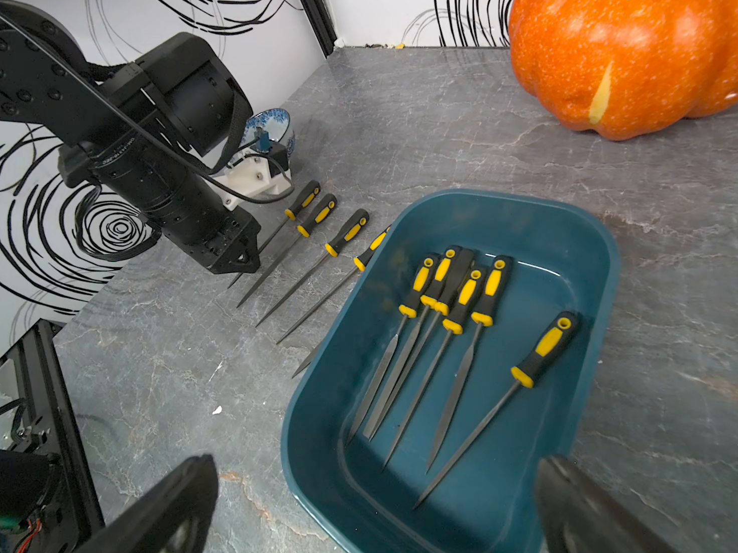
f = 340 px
If you measured from the camera, would pixel (416,145) or pixel (278,552) be closer? Answer: Pixel (278,552).
Estimate depth: pixel (497,226). Answer: 287 mm.
What's the depth of pixel (307,407) in this frame? Answer: 245 mm.
Measure pixel (278,552) to pixel (307,407), straight line. Answer: 108 mm.
What's the depth of pixel (599,401) in this frame? Answer: 226 mm.
Which has the larger depth value, pixel (322,505) or pixel (310,343)? Answer: Pixel (310,343).
